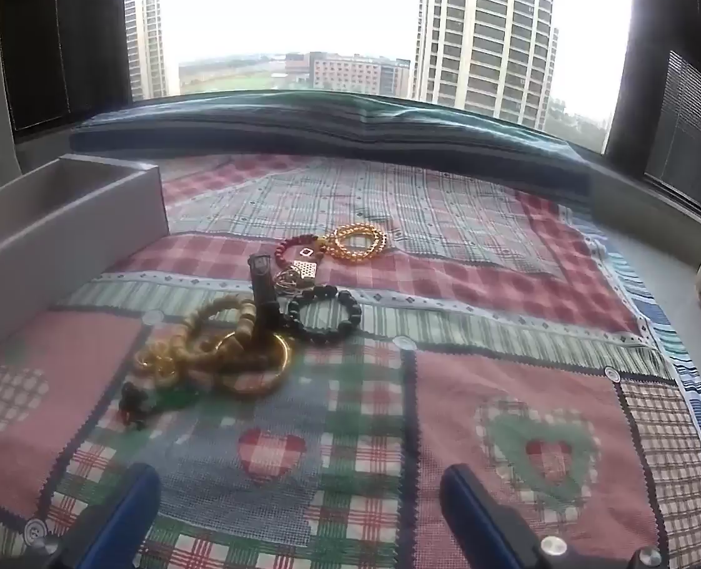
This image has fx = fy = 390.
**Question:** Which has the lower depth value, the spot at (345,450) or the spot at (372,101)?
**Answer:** spot at (345,450)

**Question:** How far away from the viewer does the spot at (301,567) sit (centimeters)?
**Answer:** 17.7

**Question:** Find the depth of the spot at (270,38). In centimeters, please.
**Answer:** 77.0

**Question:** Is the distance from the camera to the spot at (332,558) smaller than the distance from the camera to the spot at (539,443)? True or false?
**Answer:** True.

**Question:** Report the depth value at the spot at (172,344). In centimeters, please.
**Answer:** 30.7

